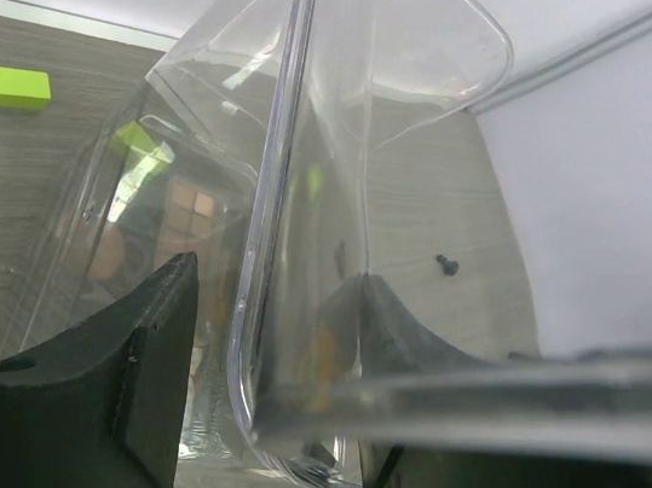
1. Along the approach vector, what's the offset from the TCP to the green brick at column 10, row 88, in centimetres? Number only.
25.4
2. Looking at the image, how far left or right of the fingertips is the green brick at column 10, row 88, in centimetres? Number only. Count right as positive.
-21.0
